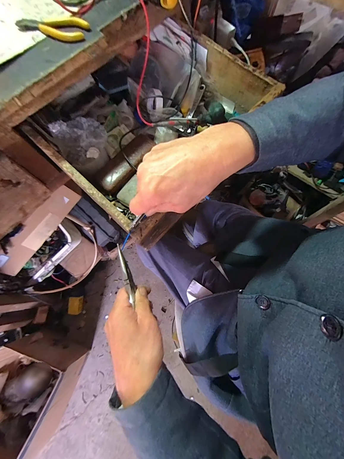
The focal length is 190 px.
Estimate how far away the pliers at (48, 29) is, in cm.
28.5
